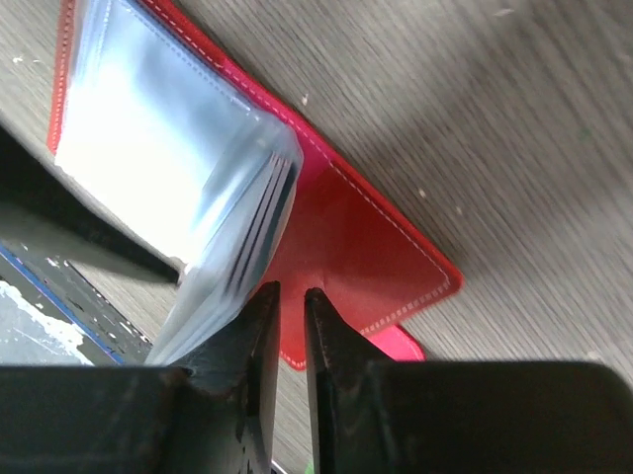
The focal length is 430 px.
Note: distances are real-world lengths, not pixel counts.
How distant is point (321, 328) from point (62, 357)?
1.237 ft

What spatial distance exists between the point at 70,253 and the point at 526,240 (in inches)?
5.18

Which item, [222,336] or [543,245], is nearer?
[222,336]

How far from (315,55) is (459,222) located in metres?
0.064

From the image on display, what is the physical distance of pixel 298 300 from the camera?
17.6 centimetres

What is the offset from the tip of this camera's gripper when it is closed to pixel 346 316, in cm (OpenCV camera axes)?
(2.1, 1.2, 2.1)

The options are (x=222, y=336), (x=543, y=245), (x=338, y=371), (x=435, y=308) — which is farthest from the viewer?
(x=435, y=308)

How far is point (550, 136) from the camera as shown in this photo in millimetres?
106

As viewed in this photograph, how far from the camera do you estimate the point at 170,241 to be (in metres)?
0.184

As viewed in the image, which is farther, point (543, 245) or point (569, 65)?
point (543, 245)

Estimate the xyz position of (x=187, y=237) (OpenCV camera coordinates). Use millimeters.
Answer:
(-54, 0, 177)

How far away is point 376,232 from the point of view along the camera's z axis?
0.142 metres

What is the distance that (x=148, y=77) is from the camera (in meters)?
0.136

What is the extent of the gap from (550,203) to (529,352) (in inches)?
2.34

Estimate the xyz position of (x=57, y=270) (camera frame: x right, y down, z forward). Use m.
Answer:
(-0.174, 0.022, 0.279)

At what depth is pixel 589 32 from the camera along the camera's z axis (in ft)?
0.297

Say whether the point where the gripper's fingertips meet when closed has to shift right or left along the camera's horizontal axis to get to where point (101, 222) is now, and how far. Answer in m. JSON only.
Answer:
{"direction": "left", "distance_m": 0.049}

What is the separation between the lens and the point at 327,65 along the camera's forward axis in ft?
0.388

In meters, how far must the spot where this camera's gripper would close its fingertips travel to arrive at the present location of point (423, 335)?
0.055

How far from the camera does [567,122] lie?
10.2cm

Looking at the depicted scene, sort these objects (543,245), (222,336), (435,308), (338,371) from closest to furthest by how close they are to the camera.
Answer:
(338,371)
(222,336)
(543,245)
(435,308)

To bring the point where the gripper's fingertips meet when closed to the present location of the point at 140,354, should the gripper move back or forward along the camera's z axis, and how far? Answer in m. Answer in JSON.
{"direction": "forward", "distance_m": 0.153}

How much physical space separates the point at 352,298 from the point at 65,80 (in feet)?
0.444

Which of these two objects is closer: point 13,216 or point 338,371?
point 338,371

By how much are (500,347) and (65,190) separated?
0.479 ft

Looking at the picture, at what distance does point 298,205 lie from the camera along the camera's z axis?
14.8 cm

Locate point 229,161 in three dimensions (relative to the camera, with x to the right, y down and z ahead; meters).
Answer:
(-0.029, -0.025, 0.142)
